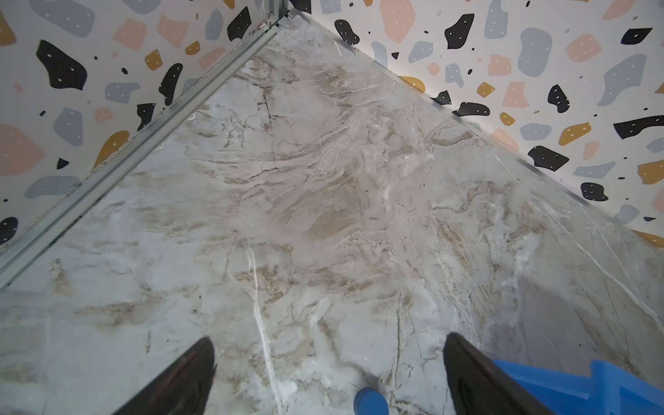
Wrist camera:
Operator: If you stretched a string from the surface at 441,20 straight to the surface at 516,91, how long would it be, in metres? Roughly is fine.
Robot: about 0.15 m
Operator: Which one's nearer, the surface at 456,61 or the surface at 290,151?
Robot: the surface at 290,151
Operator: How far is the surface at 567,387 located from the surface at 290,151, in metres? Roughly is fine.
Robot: about 0.33 m
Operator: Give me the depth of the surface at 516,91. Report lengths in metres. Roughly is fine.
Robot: about 0.35 m
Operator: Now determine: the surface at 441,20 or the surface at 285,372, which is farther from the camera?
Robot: the surface at 441,20
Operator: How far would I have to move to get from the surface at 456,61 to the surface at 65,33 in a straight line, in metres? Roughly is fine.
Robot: about 0.46 m
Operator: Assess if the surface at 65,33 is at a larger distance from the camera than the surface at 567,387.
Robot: yep
